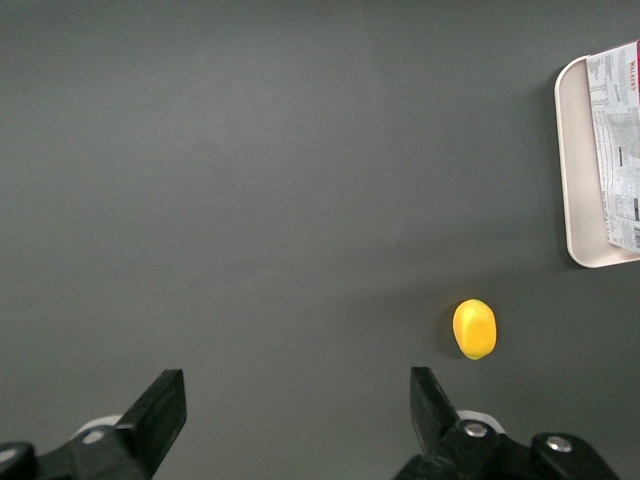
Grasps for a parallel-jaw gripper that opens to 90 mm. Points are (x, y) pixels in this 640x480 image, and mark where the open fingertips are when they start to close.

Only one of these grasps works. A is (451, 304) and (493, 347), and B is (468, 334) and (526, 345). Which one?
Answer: A

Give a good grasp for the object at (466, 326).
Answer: [[445, 326], [497, 327]]

